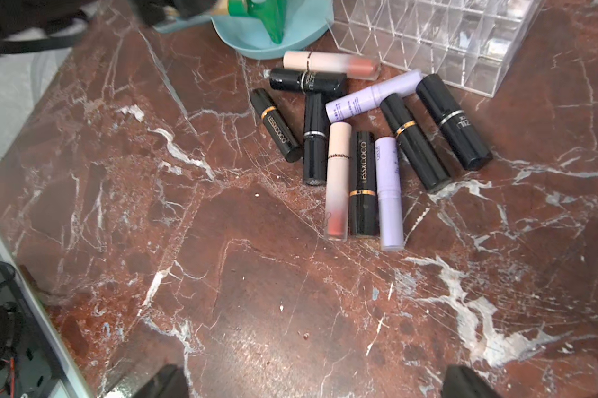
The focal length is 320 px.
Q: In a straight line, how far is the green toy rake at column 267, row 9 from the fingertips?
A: 34.4 cm.
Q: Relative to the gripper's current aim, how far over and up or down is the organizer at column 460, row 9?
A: 11.3 cm right / 9.9 cm up.
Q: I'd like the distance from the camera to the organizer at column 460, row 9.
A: 25.1 cm.
